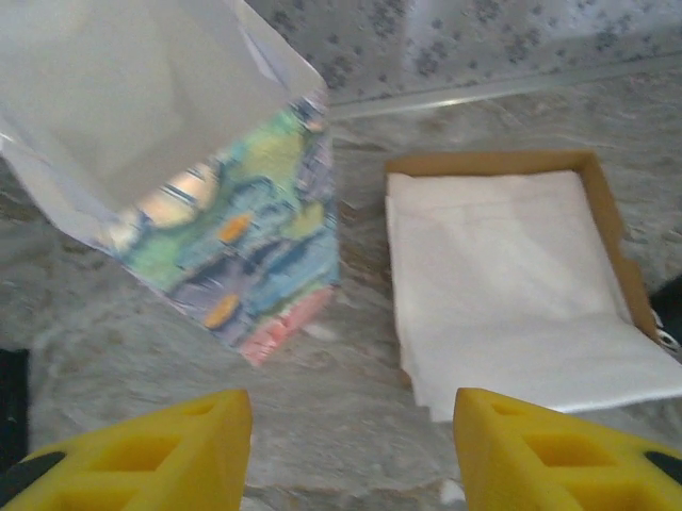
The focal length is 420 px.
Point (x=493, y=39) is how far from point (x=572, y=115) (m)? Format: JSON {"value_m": 0.133}
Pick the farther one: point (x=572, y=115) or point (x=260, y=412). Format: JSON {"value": "point (x=572, y=115)"}
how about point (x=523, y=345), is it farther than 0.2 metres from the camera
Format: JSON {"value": true}
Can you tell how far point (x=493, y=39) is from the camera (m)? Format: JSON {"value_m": 0.491}
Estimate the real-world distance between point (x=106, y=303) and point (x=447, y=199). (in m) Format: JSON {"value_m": 0.364}
